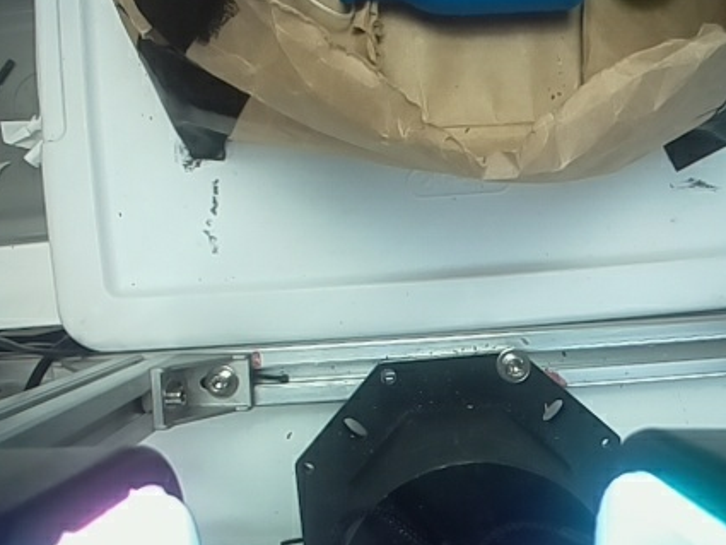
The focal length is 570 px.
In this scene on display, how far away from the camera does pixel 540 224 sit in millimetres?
257

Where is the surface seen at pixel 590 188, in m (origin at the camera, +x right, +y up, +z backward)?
(0.104, 0.039, -0.256)

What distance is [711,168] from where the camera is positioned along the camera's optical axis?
253 mm

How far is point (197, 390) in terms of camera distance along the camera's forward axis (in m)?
0.264

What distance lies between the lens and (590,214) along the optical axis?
0.838ft

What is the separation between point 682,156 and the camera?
0.818ft

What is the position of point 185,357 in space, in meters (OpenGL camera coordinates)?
(-0.085, -0.041, -0.268)

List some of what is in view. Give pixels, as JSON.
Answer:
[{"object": "paper bag", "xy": [455, 125]}]

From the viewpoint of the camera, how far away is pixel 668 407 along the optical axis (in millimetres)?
253

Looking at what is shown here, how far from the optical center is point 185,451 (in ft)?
0.902

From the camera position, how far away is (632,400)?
0.253 meters
